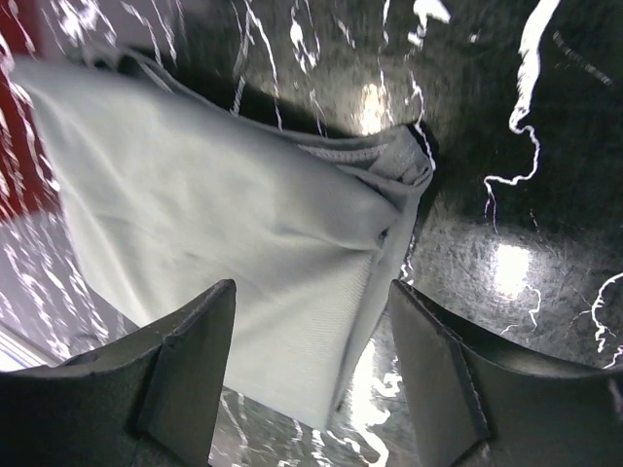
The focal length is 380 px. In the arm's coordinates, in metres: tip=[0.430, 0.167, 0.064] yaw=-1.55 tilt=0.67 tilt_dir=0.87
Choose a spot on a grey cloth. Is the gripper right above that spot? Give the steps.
Grey cloth: pixel (187, 195)
Spot straight below the gripper: (344, 256)
Error right in the image ≈ -0.088 m
Error up in the image ≈ 0.017 m
Image right, in the arm's axes = (cos(yaw), sin(yaw)) = (cos(-1.55), sin(-1.55)) = (0.021, -1.000)
Image up, in the arm's axes = (-sin(yaw), cos(yaw)) = (1.000, 0.021)
Move = error right × image right + error up × image up = -0.088 × (0.021, -1.000) + 0.017 × (1.000, 0.021) = (0.015, 0.088) m
Target = tip + move = (0.430, 0.167) + (0.015, 0.088) = (0.445, 0.255) m
Length of the move = √(0.015² + 0.088²) = 0.089 m
Lined up (within 0.02 m)? 0.089 ≥ 0.02, so no
